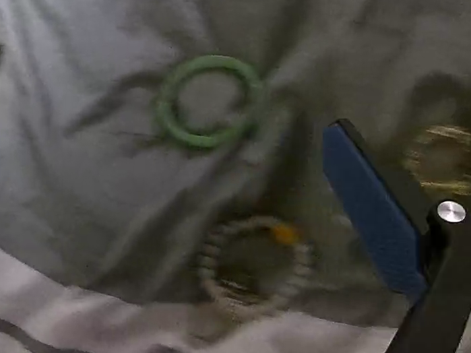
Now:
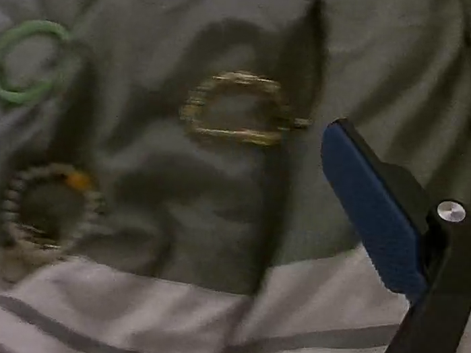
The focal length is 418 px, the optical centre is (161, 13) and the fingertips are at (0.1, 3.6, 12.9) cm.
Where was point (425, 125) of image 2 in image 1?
out of view
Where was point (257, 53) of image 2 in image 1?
[458, 107]
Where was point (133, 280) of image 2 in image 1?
[351, 331]
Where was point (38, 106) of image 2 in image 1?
[234, 153]
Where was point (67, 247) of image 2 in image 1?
[277, 303]
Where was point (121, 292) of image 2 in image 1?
[339, 343]
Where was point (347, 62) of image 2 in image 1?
out of view
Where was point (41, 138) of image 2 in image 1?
[251, 190]
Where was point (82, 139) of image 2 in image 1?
[291, 191]
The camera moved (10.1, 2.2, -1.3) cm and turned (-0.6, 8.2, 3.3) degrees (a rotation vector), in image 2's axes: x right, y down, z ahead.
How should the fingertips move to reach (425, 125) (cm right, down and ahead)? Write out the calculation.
Same point in image 1: out of view, so can't triangulate
Depth ≈ 16.9 cm
Right of the camera ≈ 12.9 cm
Down from the camera ≈ 5.5 cm
Offset = (right, down, depth) − fingertips = (12.9, 5.5, 16.9) − (0.1, 3.6, 12.9) = (12.8, 1.9, 4.0) cm
If I closed now, would that point be between the fingertips? no
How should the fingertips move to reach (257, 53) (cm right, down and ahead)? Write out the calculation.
Same point in image 1: (458, 107)
Lens distortion: too large to triangulate
Depth ≈ 24.9 cm
Right of the camera = (x − centre x) × depth ÷ focal length = (257 − 161) × 24.9 ÷ 418 = 5.7 cm
Down from the camera = (y − centre y) × depth ÷ focal length = (53 − 13) × 24.9 ÷ 418 = 2.4 cm
Offset = (right, down, depth) − fingertips = (5.7, 2.4, 24.9) − (0.1, 3.6, 12.9) = (5.6, -1.2, 12.0) cm
If I closed now, would that point be between the fingertips? no
